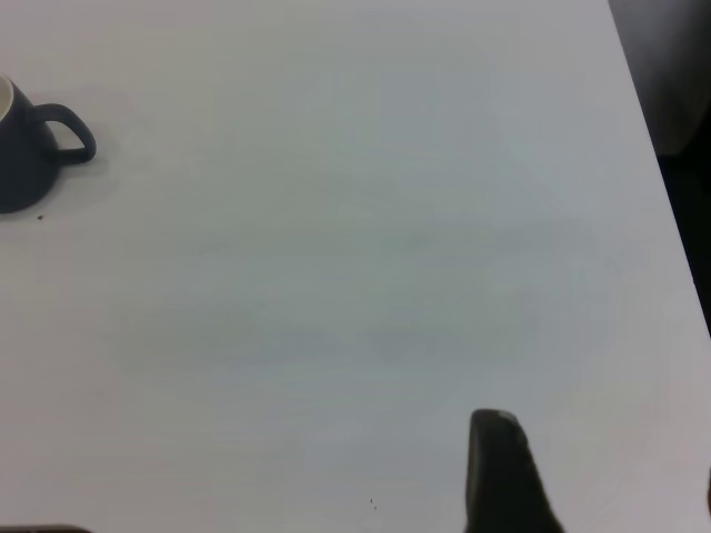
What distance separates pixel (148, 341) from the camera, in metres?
0.509 metres
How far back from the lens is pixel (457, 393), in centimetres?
48.6 centimetres
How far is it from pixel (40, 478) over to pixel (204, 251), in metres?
0.200 metres
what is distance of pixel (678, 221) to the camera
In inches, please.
28.9 inches
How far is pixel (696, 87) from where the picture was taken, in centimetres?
103.2 centimetres
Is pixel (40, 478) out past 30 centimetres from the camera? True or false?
true
